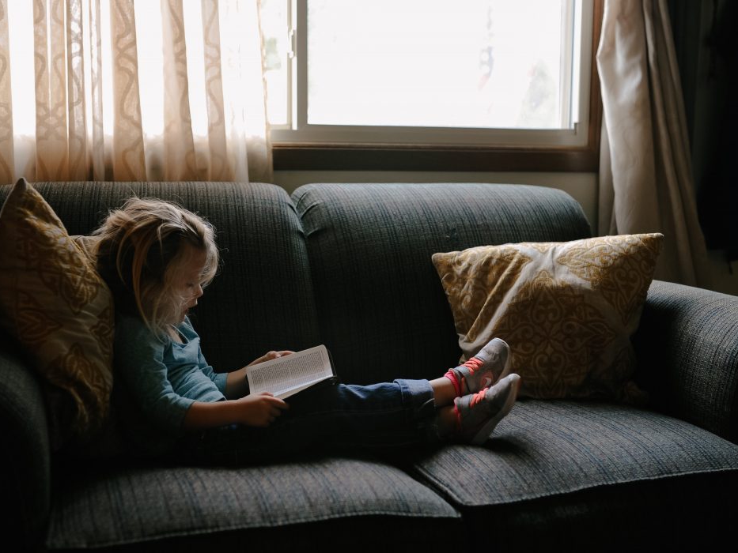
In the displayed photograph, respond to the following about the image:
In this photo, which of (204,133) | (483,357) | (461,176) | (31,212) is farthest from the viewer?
(461,176)

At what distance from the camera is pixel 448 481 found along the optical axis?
134 centimetres

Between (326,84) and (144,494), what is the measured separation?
1.63 meters

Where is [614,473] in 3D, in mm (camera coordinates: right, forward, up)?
(439, 1351, -354)

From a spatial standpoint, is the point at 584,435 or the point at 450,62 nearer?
the point at 584,435

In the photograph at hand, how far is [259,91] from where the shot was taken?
2150 mm

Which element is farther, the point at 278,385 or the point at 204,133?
the point at 204,133

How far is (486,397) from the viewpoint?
151 cm

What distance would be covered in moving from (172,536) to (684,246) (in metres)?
1.97

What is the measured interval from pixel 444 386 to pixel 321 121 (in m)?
1.18

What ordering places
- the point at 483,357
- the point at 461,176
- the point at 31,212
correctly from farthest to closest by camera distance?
the point at 461,176 → the point at 483,357 → the point at 31,212

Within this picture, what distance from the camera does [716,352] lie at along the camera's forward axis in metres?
1.57

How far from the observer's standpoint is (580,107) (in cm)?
264

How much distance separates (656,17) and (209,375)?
1.89 meters

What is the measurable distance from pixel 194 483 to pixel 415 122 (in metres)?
1.65

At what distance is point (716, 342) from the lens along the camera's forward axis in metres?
1.58

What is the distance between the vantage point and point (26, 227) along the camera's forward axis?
131cm

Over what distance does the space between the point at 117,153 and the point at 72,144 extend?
117 mm

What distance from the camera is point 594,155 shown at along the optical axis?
8.60 ft

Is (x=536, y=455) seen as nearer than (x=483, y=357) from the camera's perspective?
Yes

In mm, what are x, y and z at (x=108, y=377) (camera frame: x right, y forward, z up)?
(-469, 1328, -182)

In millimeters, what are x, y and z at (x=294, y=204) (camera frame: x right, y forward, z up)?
(-209, 2084, 203)

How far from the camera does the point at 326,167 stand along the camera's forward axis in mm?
2356
